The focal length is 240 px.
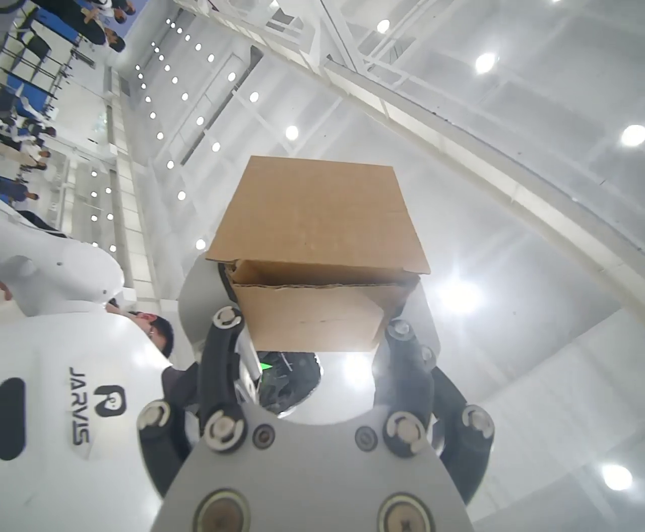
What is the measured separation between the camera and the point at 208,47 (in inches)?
226.85

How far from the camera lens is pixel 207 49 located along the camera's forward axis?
5771mm

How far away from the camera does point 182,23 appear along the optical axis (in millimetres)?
5924

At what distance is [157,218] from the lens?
593.2cm

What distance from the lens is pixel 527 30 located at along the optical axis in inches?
107.29

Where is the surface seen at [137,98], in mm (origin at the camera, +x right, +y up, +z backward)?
(-5022, 4861, -6416)

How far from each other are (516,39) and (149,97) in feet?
26.76

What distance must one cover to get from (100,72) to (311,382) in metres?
9.04

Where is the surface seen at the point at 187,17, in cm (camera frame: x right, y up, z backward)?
(-343.7, 678.7, -588.7)

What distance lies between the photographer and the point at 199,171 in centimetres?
583.5

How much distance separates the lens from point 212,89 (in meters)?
5.80

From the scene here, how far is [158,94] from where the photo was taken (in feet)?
20.52

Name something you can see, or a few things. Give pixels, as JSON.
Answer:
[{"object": "carton", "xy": [314, 252]}]
